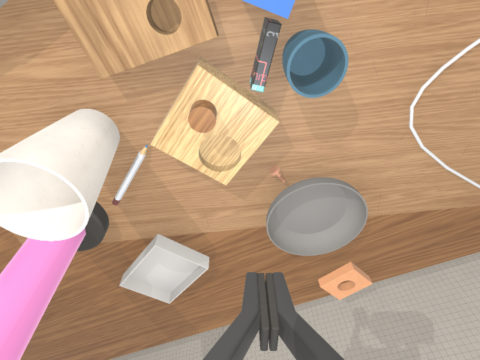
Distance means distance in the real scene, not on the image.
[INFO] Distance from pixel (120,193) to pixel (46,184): 85 millimetres
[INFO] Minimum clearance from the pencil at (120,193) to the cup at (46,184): 21 millimetres
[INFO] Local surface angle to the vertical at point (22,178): 6 degrees
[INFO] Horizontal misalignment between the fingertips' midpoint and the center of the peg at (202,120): 36 millimetres
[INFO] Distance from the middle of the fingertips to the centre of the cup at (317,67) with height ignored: 67 millimetres
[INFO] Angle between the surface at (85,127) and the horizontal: 83 degrees
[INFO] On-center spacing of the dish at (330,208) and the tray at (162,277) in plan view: 227 millimetres
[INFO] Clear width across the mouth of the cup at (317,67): 41 millimetres
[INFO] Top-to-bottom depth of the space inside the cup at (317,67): 42 millimetres
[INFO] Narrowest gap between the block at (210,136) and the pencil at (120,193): 17 millimetres
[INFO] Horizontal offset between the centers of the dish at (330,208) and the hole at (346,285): 168 millimetres
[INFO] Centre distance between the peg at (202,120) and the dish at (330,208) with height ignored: 186 millimetres
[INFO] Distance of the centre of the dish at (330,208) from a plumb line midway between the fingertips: 164 millimetres
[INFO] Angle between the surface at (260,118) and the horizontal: 0 degrees
